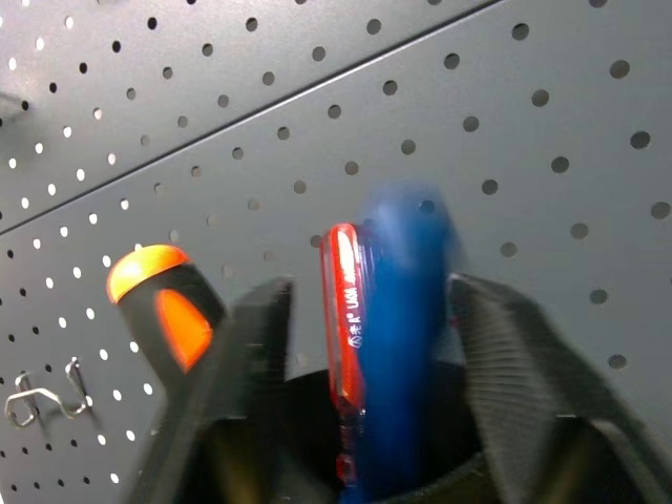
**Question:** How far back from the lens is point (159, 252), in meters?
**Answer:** 0.130 m

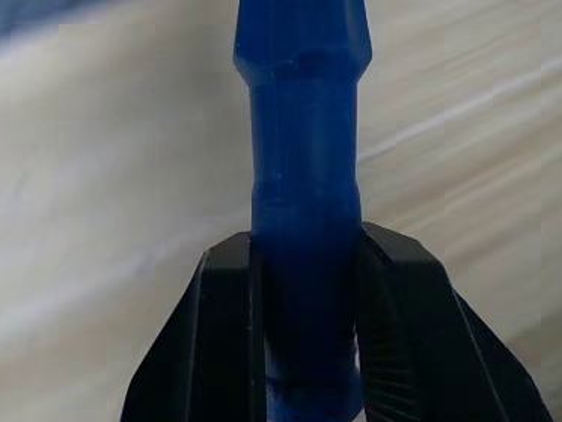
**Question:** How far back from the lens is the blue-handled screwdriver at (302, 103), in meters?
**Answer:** 0.092 m

